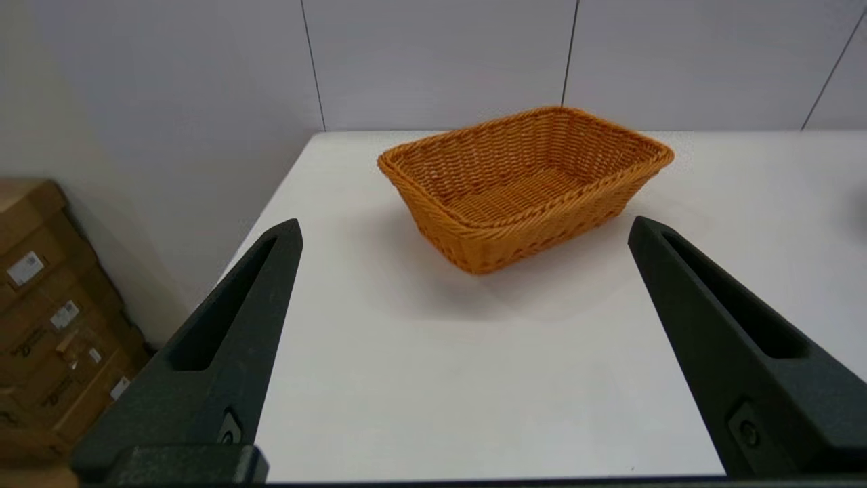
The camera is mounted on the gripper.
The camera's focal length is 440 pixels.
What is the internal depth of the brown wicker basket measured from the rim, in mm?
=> 81
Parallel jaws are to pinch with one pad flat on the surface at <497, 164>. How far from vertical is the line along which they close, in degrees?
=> 73
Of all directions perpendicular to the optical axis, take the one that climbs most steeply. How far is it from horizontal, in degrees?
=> 51
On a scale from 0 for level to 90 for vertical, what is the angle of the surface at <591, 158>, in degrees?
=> 77
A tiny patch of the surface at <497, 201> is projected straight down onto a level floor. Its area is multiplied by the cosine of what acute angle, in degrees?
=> 0
